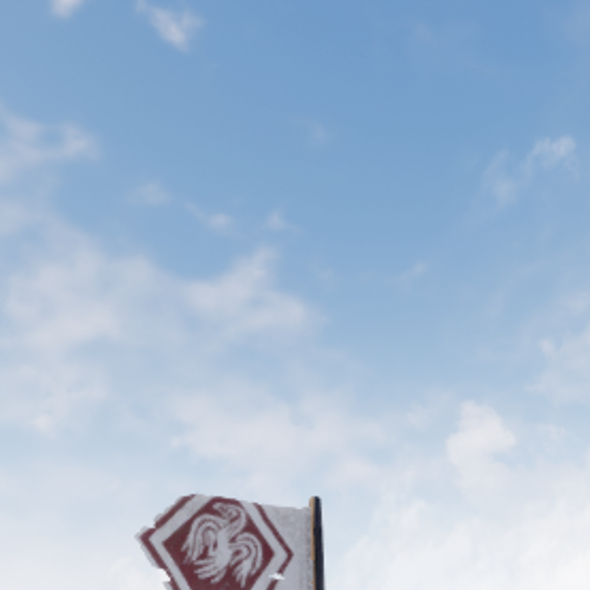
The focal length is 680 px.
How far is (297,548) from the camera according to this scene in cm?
1093

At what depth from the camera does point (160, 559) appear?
9.84m

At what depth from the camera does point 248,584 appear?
33.6ft

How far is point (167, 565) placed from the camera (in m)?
9.85

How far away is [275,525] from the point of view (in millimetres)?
10962

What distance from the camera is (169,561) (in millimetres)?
9884

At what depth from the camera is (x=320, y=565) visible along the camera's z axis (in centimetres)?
1088

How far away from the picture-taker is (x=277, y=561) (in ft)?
35.0

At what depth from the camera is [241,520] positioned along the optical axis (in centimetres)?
1072
